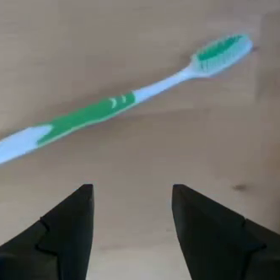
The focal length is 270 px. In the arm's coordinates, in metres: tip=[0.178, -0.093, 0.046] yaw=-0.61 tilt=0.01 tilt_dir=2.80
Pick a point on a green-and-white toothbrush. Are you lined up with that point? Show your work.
Green-and-white toothbrush: pixel (104, 108)
Going straight down, the gripper lands at: (129, 143)
Gap right in the image ~ -0.015 m
Gap up in the image ~ 0.021 m
Image right, in the arm's axes = (cos(yaw), sin(yaw)) = (cos(-0.61), sin(-0.61)) = (0.820, -0.573)
Image up, in the arm's axes = (-sin(yaw), cos(yaw)) = (0.573, 0.820)
Move = gap right * image right + gap up * image up = -0.015 * (0.820, -0.573) + 0.021 * (0.573, 0.820) = (0.000, 0.026) m
New position = tip + move = (0.178, -0.093) + (0.000, 0.026) = (0.178, -0.067) m
Distance to move = sqrt(0.000**2 + 0.026**2) = 0.026 m
Lined up (within 0.02 m)? 0.026 >= 0.02, so no
